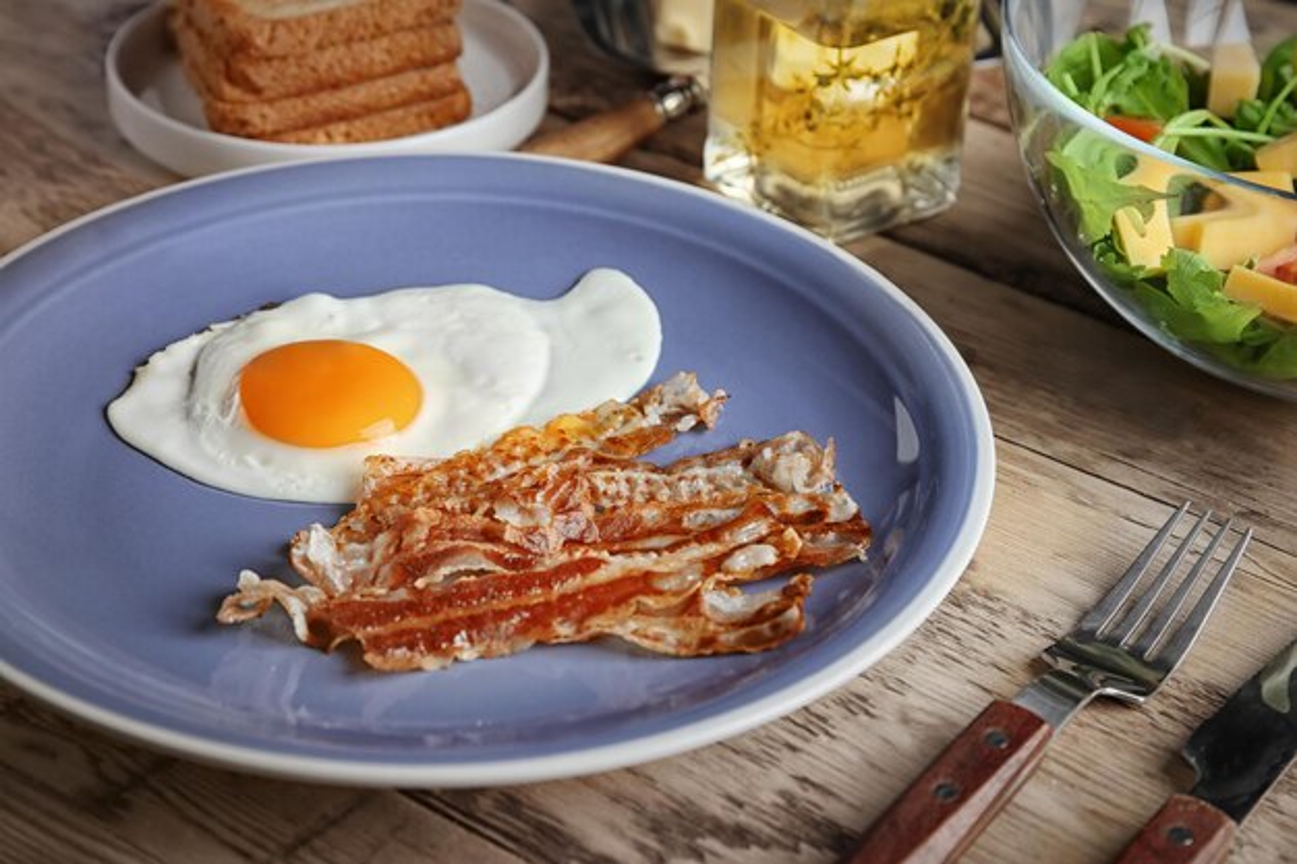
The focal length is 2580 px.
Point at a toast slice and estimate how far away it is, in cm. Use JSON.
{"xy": [313, 63], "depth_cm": 76.2}
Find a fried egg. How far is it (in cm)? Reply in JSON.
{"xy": [382, 382], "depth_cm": 62.4}
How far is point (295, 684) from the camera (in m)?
0.549
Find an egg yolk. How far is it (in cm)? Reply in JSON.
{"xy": [328, 392], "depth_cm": 61.6}
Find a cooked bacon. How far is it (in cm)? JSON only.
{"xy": [572, 543], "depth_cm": 58.0}
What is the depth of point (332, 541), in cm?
57.9
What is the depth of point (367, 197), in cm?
70.7
